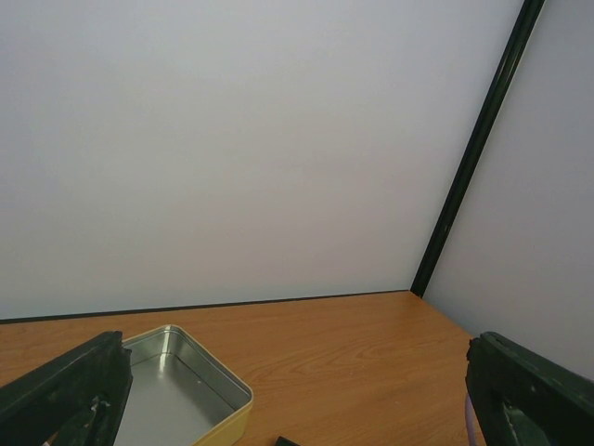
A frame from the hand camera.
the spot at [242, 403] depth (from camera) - 47.2cm
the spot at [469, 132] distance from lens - 92.4cm
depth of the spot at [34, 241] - 54.7cm
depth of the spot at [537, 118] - 82.4cm
